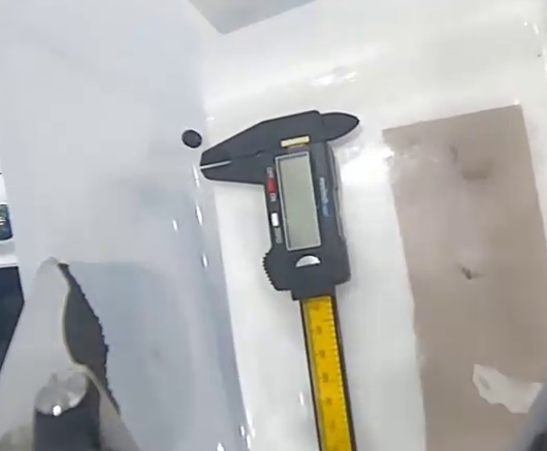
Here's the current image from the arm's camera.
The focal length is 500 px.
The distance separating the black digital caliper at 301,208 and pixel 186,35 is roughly 79 millimetres.
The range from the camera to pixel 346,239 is 214 millimetres.
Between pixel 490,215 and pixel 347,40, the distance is 96 millimetres.
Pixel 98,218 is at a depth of 182 millimetres.
